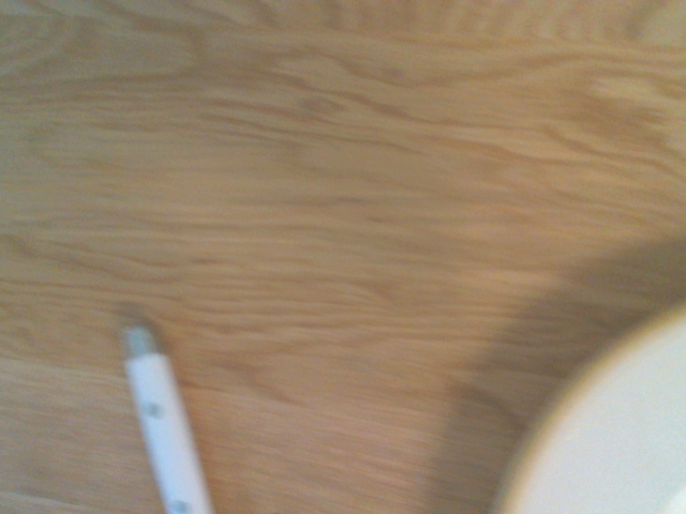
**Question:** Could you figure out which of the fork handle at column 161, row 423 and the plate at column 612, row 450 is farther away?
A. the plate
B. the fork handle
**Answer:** B

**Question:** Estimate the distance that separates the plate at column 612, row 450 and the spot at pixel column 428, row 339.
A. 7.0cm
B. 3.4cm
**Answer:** A

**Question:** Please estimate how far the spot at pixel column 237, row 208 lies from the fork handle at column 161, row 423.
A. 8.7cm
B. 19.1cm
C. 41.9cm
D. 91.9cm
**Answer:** A

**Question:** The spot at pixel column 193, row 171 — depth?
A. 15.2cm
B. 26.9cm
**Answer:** B

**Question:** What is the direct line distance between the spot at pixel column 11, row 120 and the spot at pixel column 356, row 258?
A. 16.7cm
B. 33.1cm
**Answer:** A

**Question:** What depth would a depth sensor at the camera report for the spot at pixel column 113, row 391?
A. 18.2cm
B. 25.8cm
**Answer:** B

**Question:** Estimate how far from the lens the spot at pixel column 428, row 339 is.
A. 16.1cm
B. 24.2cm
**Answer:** B

